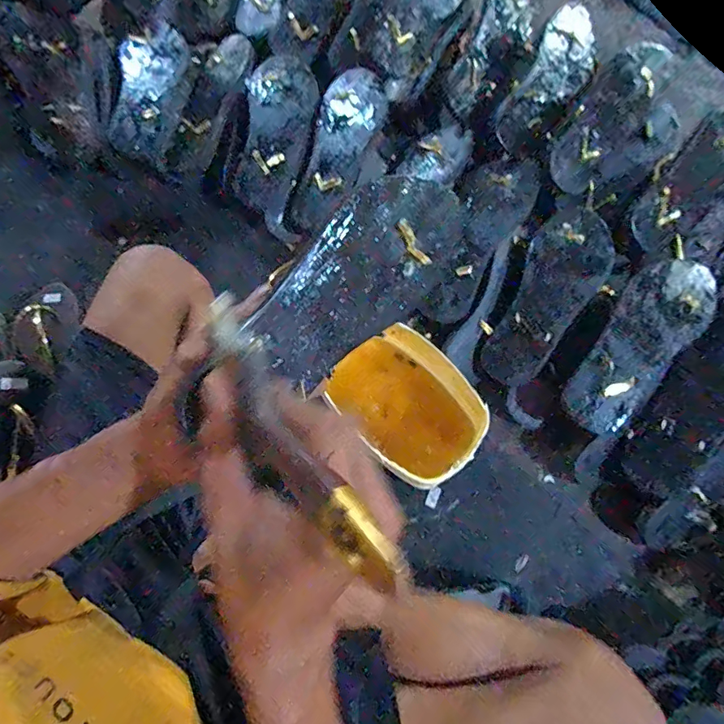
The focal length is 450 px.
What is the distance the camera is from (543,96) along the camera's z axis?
58.5 centimetres

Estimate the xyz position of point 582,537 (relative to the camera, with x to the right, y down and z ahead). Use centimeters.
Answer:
(25.4, 20.2, 52.0)

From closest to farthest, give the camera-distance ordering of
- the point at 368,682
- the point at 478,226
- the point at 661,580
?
the point at 368,682, the point at 661,580, the point at 478,226

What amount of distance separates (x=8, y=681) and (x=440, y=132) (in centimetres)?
66.1

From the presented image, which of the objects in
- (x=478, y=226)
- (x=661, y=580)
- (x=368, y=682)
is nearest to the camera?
(x=368, y=682)

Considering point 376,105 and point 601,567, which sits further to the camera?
point 376,105

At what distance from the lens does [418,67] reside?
2.067 ft

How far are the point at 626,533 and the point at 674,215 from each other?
38.7 centimetres

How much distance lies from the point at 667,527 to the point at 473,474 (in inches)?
8.61

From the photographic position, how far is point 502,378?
55.7cm

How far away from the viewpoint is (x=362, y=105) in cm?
61.6

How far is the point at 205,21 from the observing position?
2.235 feet

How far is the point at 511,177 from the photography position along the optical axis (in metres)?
0.58

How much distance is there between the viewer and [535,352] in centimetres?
54.5

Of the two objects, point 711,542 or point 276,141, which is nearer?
point 711,542

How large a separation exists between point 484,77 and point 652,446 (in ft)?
1.68

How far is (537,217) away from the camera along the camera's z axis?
22.52 inches

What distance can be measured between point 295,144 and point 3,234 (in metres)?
0.41

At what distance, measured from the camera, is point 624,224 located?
0.55 metres

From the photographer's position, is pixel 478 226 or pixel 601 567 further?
pixel 478 226

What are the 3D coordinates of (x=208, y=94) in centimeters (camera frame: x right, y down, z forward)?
(-21.8, -38.0, 64.2)

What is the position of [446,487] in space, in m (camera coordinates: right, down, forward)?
(0.102, 0.150, 0.542)

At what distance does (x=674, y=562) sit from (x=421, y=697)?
314 millimetres
